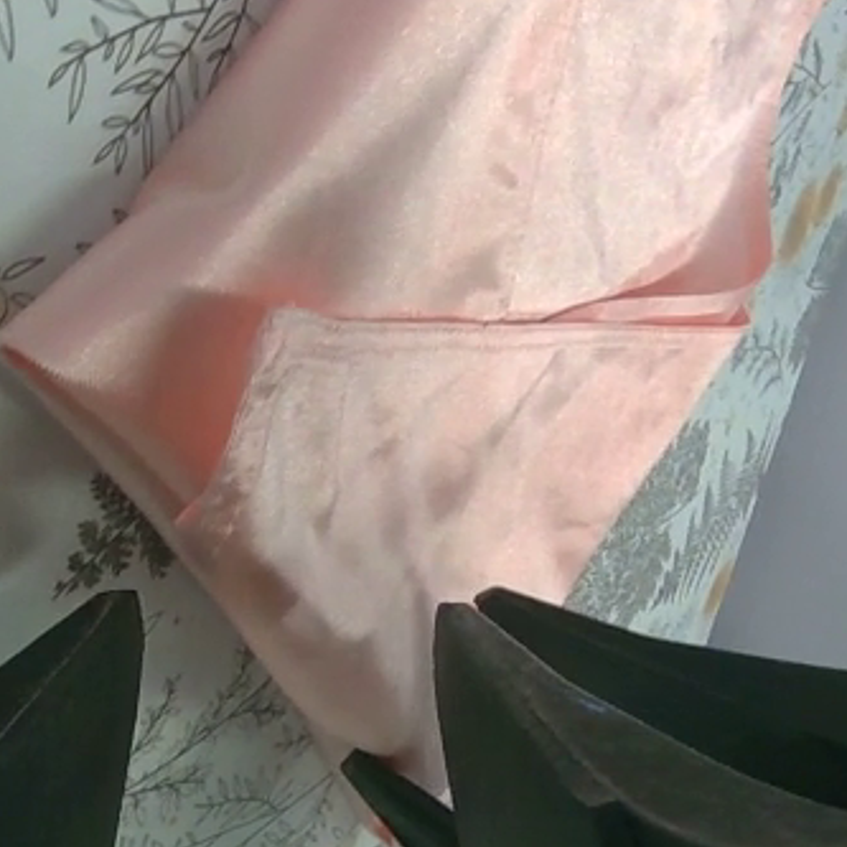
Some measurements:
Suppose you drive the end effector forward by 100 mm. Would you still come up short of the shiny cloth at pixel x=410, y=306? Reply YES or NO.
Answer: NO.
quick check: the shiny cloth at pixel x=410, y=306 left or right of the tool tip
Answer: Right.
